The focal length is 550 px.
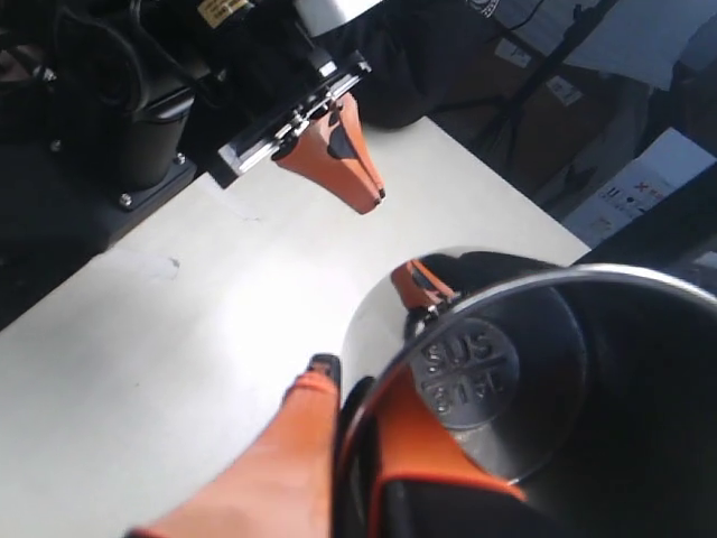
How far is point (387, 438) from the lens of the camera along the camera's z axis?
3.22 inches

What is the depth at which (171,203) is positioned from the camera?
0.522 metres

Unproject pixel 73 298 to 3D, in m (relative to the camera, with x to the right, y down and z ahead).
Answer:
(-0.218, 0.040, 0.428)

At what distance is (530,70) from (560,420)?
5.695 ft

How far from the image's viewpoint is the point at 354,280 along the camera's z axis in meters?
0.582

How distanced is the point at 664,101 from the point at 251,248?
57.95 inches

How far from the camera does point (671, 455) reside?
0.127 meters

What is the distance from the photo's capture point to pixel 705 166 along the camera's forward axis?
1428mm

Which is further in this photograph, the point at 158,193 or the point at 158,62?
the point at 158,193

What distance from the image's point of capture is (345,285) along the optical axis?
1.880ft

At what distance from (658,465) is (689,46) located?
1.980 meters

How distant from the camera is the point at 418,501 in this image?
6.6 centimetres

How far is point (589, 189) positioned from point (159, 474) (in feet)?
4.991

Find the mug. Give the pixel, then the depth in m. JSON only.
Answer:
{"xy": [503, 359], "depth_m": 0.150}

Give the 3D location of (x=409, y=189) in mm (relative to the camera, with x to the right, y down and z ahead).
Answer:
(69, -73, 720)

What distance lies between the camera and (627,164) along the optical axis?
150.0cm

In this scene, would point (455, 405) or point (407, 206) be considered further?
point (407, 206)

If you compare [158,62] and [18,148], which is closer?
[158,62]
